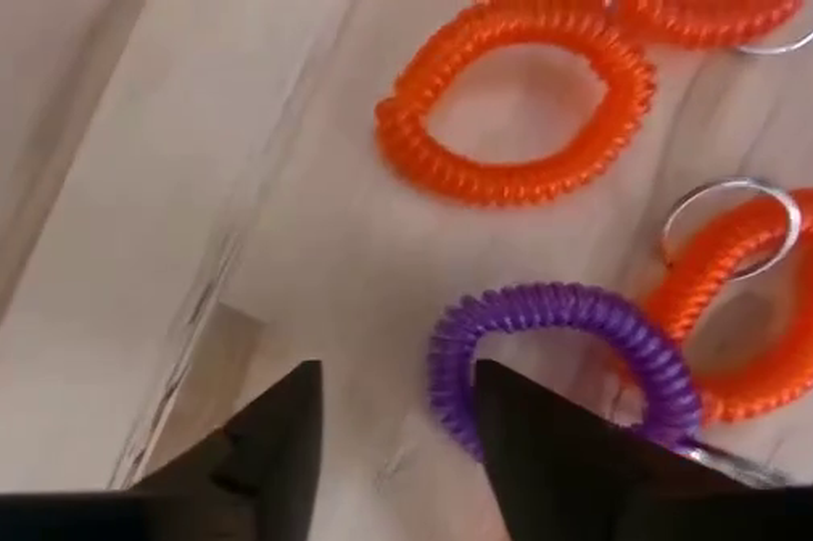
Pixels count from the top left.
Looking at the image, is the purple spring keychain at column 517, row 308 situated on the gripper's left or right? right
